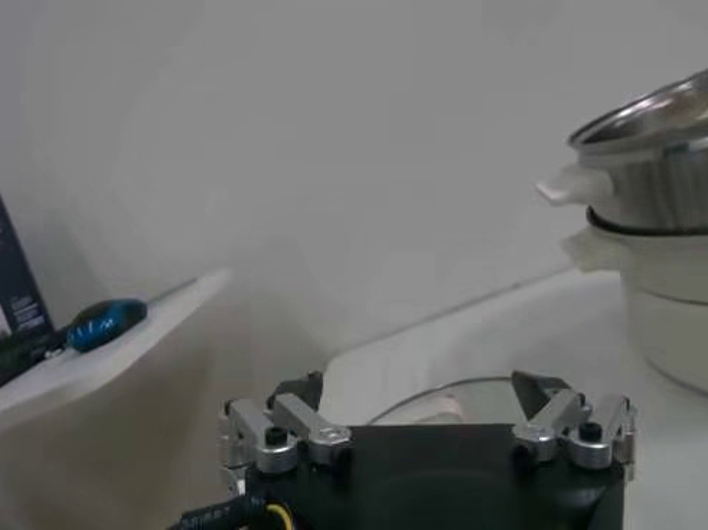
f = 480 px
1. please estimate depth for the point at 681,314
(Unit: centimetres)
33.3 centimetres
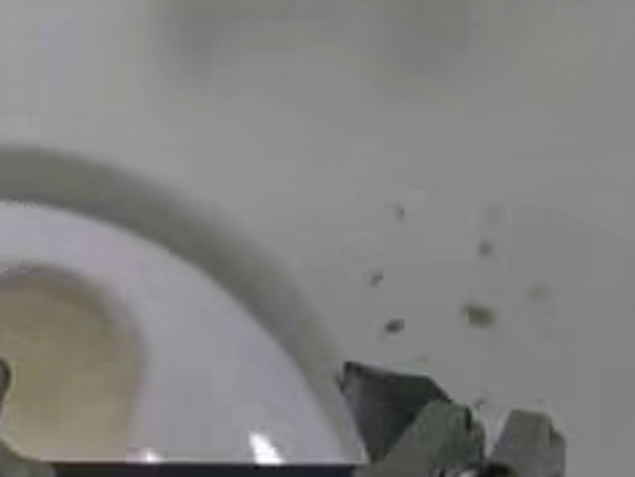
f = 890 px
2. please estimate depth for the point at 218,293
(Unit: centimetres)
33.6 centimetres
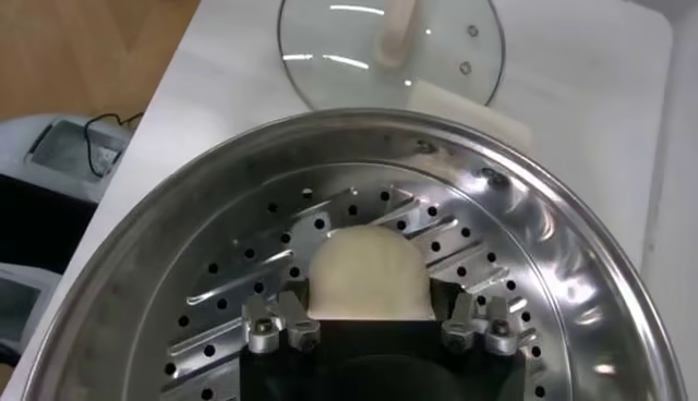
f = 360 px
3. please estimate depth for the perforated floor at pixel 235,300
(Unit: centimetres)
23.4 centimetres
